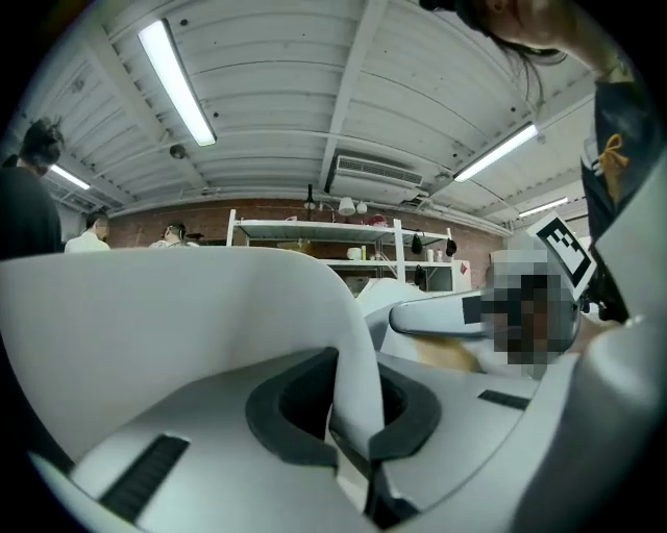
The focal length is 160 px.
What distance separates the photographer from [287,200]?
7.432 feet

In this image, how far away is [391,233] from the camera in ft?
6.420

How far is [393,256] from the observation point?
244.1cm

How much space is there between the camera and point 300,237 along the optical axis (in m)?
2.109

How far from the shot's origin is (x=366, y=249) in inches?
94.22

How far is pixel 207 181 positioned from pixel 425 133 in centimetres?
326.0

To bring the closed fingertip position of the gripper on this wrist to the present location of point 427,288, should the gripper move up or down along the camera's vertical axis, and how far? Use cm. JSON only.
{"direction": "down", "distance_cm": 31.5}

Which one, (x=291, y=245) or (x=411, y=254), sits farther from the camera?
(x=411, y=254)

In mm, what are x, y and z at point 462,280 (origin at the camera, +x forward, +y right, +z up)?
(2159, 2026, -204)

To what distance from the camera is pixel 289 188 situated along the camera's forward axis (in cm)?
216.8

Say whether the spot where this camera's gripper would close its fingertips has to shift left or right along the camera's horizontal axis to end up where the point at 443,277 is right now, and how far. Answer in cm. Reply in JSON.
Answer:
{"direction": "right", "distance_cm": 167.3}

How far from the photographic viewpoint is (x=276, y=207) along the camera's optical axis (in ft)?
7.272

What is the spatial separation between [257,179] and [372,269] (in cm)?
232.9

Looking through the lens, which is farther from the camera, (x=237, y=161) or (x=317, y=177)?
(x=317, y=177)

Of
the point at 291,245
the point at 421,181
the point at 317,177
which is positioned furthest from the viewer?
the point at 317,177

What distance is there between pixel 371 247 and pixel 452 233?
208.0cm

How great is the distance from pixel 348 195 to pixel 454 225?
2.543 meters

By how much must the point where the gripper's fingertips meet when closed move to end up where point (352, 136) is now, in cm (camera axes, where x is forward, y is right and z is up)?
(140.8, 17.3, 158.7)

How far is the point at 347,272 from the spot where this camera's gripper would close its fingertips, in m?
2.143

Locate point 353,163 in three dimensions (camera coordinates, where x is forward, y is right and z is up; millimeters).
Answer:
(1727, 204, 1286)

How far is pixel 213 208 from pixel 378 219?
249.6 cm

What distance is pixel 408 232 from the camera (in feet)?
6.336

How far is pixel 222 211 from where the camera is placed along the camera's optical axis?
79.92 inches

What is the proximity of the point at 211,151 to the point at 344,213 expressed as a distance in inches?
78.16

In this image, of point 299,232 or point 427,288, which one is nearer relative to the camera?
point 299,232

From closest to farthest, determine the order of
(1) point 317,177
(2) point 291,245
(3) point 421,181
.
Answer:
(2) point 291,245 → (3) point 421,181 → (1) point 317,177

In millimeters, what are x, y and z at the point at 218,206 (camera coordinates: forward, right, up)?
(2022, -1853, 960)
